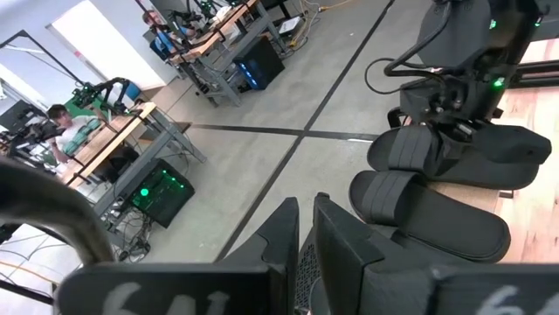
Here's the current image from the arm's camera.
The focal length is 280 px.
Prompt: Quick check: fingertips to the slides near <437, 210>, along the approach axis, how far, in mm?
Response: 290 mm

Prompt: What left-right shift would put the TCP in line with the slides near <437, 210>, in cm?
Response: 23.2 cm to the right

